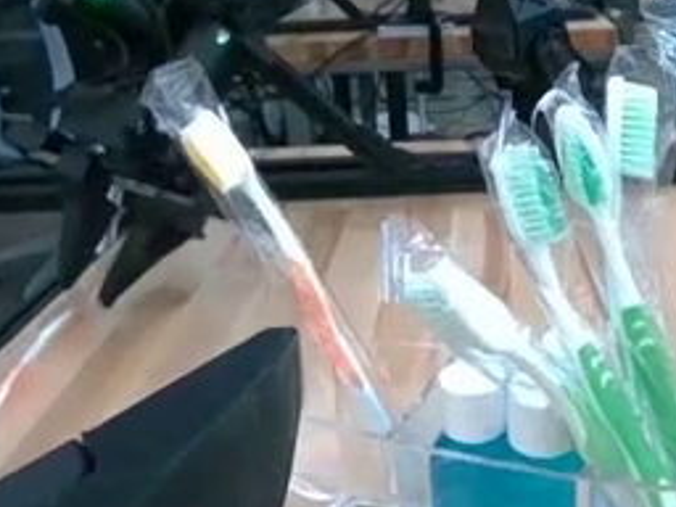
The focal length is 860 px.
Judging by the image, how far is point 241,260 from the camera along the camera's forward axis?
0.669 m

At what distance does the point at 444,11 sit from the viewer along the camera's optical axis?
1744mm

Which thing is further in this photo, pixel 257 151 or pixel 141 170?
pixel 257 151

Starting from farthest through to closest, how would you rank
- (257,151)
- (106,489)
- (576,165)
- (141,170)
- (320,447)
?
(257,151)
(141,170)
(320,447)
(576,165)
(106,489)

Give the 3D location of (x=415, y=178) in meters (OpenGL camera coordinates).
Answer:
(0.073, 0.068, -0.776)

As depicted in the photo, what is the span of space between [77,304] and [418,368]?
0.845 feet

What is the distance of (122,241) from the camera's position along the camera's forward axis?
59.3 centimetres

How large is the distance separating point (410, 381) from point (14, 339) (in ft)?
0.866

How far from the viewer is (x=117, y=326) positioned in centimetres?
58.1

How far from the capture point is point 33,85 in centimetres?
251.2

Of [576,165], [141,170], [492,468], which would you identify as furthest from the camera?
[141,170]

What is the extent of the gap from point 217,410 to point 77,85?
50.4cm

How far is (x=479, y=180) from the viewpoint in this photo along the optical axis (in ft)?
2.507

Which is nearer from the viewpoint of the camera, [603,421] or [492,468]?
[603,421]

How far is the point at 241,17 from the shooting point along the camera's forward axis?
23.48 inches

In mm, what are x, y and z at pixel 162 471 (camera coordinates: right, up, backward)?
(-14, -17, -72)

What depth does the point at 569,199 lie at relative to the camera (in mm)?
245

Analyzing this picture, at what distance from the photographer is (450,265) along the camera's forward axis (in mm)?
214

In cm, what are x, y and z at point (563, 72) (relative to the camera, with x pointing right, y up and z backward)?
(19.0, 15.2, -69.5)

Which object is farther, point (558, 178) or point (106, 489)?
point (558, 178)

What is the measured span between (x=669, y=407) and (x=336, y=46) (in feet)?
5.187

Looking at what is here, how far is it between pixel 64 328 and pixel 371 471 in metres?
0.267
